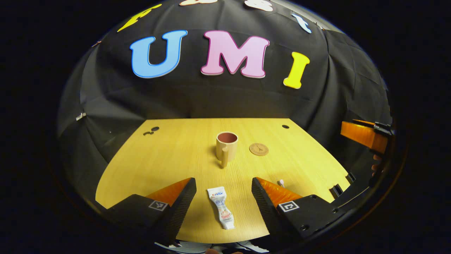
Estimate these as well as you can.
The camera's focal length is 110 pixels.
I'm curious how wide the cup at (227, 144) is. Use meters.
0.069 m.
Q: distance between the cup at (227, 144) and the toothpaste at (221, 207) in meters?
0.220 m.
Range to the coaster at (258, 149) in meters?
0.492 m.
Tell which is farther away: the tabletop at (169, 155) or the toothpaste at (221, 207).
The tabletop.
